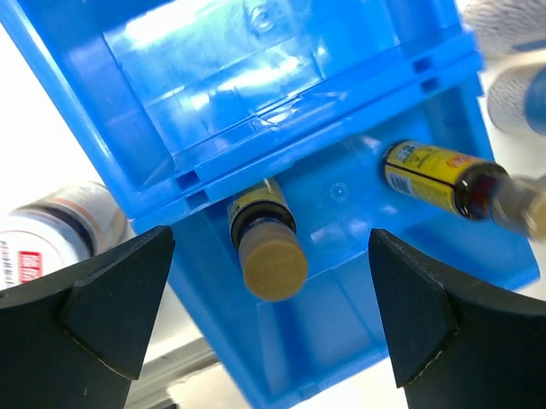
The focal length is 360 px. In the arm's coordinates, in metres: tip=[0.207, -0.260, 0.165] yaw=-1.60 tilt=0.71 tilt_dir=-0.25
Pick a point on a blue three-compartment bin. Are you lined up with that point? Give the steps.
Blue three-compartment bin: pixel (196, 88)
Where the gripper would land if it went straight down: (267, 234)
Error right in the image ~ -0.034 m
Error up in the image ~ 0.073 m
Image right, in the arm's axes = (cos(yaw), sin(yaw)) = (cos(-1.60), sin(-1.60)) = (-0.029, -1.000)
Image up, in the arm's axes = (-sin(yaw), cos(yaw)) = (1.000, -0.029)
Move = error right * image right + error up * image up = -0.034 * (-0.029, -1.000) + 0.073 * (1.000, -0.029) = (0.074, 0.032) m
Target = tip + move = (0.207, -0.260) + (0.074, 0.032) = (0.281, -0.228) m
Distance to move = sqrt(0.074**2 + 0.032**2) = 0.081 m
Lined up (within 0.02 m)? 0.081 >= 0.02, so no
